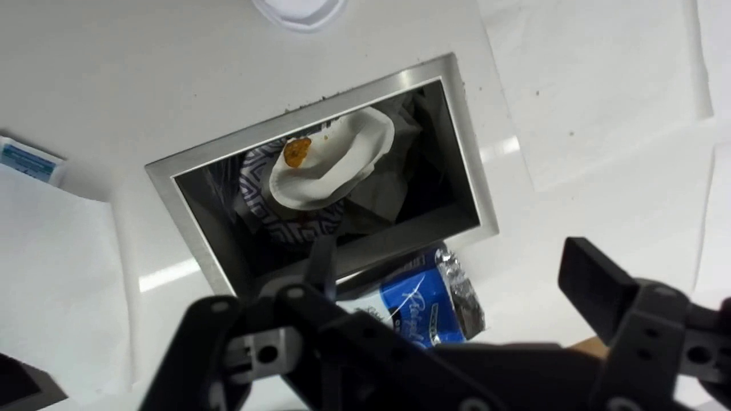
Ranking the point at (345, 365) and the point at (606, 128) by depth, the farther comes out as the point at (606, 128).
In camera coordinates, the point at (671, 69) has a depth of 401 mm.
The camera is separated from the point at (261, 142) by 370 mm.
The camera is separated from the point at (695, 258) by 477 mm.
